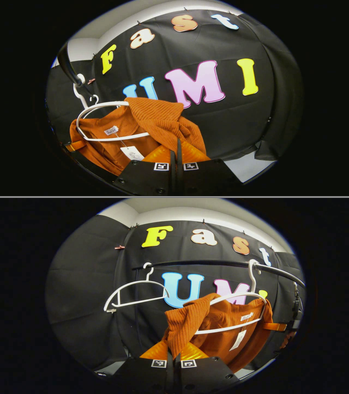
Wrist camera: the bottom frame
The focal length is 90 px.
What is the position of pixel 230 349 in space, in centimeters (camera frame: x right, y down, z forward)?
(18.6, 19.6, 19.2)

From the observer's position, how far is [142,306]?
78.0 centimetres

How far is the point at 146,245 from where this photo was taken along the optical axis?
0.678m

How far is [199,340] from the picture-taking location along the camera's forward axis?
0.183 meters

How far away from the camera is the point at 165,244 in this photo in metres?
0.653

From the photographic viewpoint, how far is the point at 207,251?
60.6 cm

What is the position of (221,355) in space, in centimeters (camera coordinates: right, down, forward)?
(15.0, 21.0, 18.8)

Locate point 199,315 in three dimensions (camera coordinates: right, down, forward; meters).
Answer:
(0.035, 0.029, 0.120)

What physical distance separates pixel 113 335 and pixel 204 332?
40.23 inches

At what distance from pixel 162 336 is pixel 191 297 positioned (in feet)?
1.751

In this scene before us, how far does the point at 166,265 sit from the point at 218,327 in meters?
0.295

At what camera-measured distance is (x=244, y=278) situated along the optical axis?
0.558 meters

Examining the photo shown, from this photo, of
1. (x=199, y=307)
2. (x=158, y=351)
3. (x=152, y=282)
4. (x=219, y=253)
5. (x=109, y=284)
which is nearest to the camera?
(x=158, y=351)

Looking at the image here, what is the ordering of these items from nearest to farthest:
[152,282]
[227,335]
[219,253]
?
1. [227,335]
2. [152,282]
3. [219,253]

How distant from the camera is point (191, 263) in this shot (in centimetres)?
24.3

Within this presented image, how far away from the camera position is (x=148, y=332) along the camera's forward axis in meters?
0.828

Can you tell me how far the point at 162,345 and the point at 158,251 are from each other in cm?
79.6

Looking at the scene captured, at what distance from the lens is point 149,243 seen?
26.20 inches

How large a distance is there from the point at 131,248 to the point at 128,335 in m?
1.098

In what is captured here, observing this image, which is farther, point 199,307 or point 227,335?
point 227,335

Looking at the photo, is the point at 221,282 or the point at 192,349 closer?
the point at 192,349

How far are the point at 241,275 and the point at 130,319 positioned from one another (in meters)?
1.188
